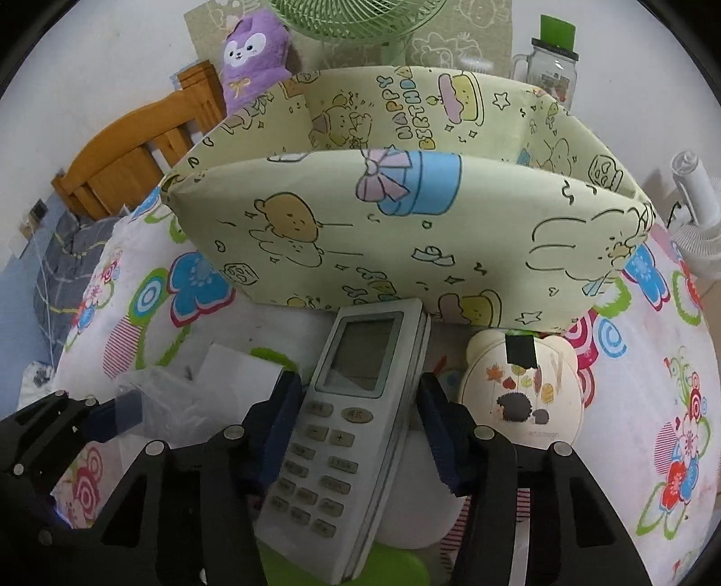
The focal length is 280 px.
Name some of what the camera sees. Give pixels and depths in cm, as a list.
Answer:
- remote (347, 433): 9.3 cm

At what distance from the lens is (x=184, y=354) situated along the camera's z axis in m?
0.157

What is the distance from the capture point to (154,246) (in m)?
0.224

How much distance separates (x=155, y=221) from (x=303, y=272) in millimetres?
265

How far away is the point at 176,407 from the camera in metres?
0.101

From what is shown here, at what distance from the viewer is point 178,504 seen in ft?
0.163

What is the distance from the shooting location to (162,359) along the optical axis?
0.517ft

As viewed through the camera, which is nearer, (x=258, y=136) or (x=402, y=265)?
(x=402, y=265)

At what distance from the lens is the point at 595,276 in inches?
3.18

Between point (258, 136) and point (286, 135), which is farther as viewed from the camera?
point (286, 135)

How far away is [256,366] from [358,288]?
0.195 ft

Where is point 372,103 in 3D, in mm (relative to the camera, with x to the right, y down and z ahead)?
(10, -152, 164)

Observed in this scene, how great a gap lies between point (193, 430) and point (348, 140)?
22.2 cm

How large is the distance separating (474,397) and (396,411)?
0.153ft

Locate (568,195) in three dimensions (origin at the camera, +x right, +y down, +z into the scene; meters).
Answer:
(0.060, -0.033, 0.058)

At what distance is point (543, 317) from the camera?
113 millimetres

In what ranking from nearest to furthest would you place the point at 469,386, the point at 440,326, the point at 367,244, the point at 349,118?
the point at 367,244
the point at 469,386
the point at 440,326
the point at 349,118

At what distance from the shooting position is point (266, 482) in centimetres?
6.5
